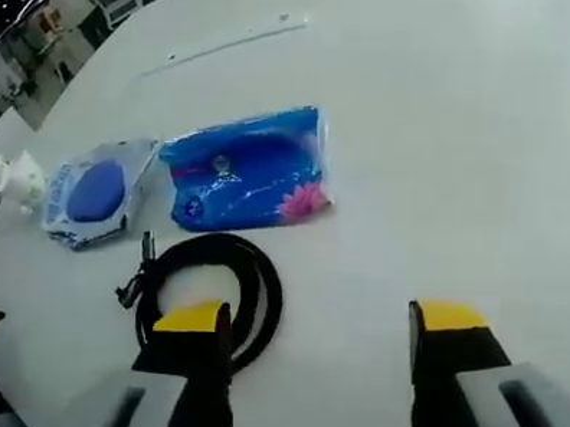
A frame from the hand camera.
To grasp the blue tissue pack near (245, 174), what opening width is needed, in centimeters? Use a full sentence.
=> The physical width of the blue tissue pack near (245, 174) comes out to 7.8 cm.
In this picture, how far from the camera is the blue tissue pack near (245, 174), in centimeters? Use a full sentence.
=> The estimated depth of the blue tissue pack near (245, 174) from the camera is 22.0 cm.
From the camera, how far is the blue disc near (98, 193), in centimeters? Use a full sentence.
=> Relative to the camera, the blue disc near (98, 193) sits at a depth of 26.5 cm.
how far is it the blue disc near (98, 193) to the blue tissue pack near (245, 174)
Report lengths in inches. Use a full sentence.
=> A string stretched from the blue disc near (98, 193) to the blue tissue pack near (245, 174) would measure 7.5 in.
